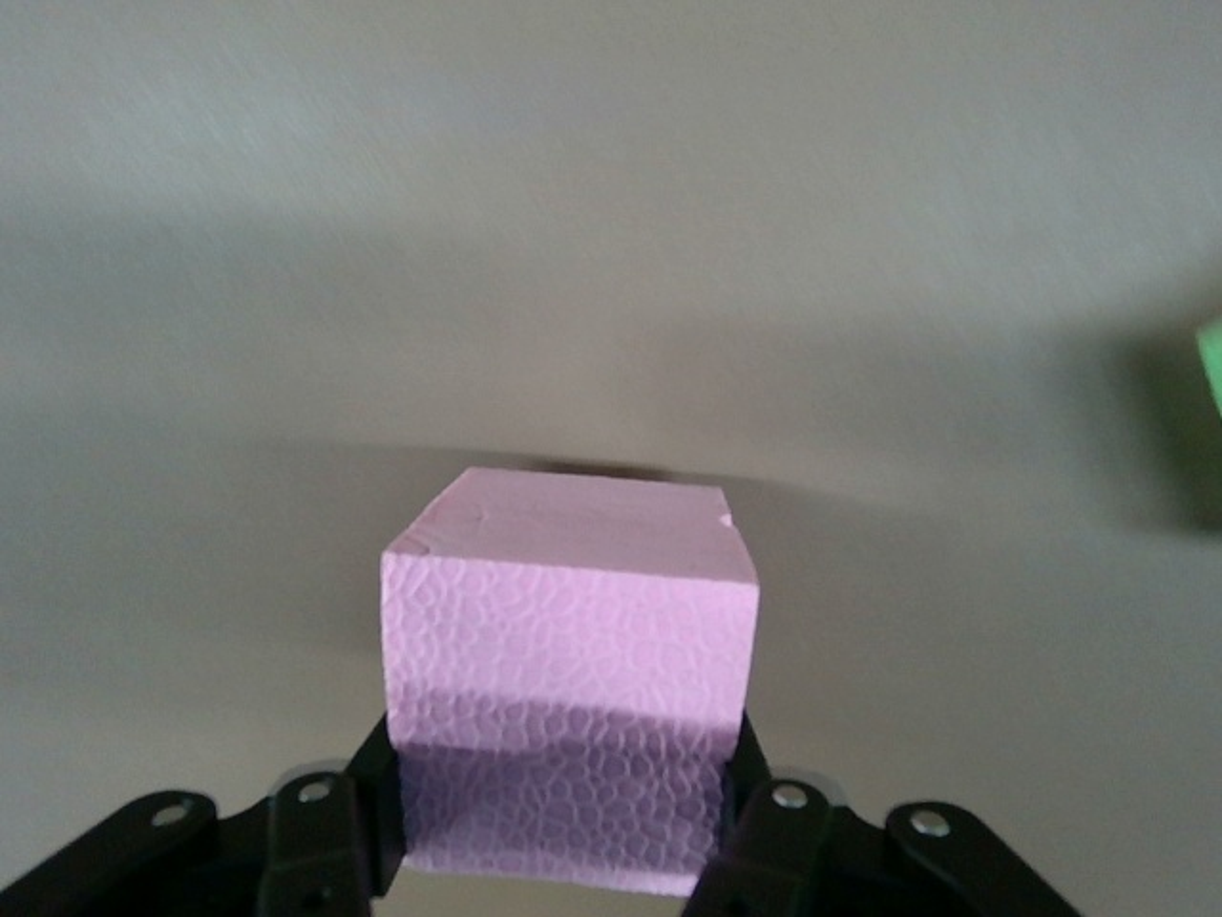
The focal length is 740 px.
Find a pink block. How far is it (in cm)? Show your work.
Position in the image: (569, 612)
Opposite edges: (385, 664), (744, 695)
Apparent size = √((744 − 385)² + (695 − 664)²) = 360 px
True size ≈ 5.7 cm
Distance = focal length × true size / apparent size = 740 × 5.7 / 360 = 11.7 cm
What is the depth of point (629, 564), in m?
0.118
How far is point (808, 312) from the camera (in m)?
0.181
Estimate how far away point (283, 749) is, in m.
0.219
